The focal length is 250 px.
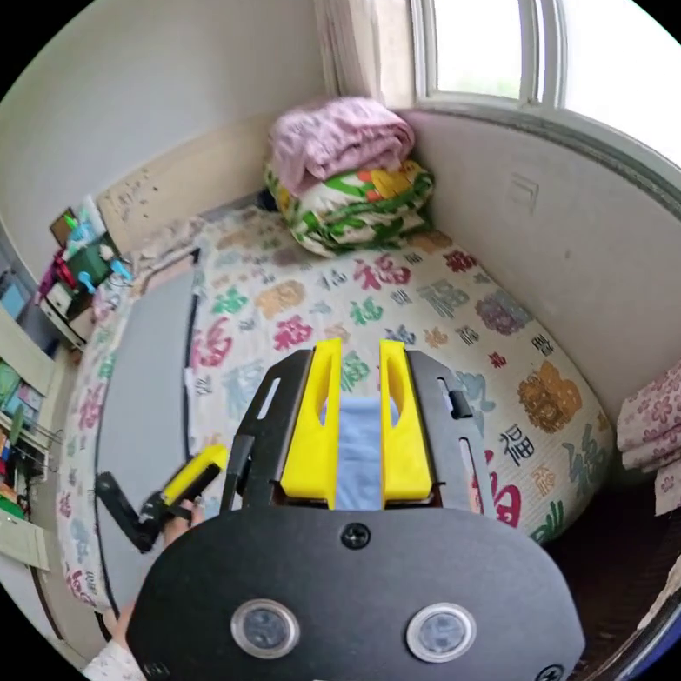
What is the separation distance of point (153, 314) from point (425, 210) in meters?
1.468

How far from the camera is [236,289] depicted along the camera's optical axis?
3.465 feet

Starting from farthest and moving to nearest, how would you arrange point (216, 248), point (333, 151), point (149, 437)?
1. point (216, 248)
2. point (333, 151)
3. point (149, 437)

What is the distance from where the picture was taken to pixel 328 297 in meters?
0.917

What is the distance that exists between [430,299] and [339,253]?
1.574 ft

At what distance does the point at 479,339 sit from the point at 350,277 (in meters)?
0.543

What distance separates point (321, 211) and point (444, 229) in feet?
1.914

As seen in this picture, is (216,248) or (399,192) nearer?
(399,192)

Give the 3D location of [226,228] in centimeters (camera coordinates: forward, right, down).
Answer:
(156.6, -82.0, -80.0)

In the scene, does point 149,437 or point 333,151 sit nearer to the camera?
point 149,437

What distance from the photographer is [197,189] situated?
5.454 feet

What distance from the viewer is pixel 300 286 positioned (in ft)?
3.249

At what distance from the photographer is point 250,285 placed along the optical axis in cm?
105.6

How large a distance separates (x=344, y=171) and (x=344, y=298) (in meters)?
0.559

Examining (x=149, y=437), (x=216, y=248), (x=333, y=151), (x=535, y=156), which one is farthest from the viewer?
(x=216, y=248)

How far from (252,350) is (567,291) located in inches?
40.30

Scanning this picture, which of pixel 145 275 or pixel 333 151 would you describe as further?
pixel 145 275

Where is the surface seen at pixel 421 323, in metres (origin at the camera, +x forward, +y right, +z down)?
(0.762, 0.259, -0.054)

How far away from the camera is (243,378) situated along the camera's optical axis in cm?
74.1

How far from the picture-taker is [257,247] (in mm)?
1282

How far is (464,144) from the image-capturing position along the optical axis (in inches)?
26.45

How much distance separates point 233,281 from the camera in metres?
1.103

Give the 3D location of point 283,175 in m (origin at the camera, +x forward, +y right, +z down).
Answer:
(0.964, -0.264, -0.746)
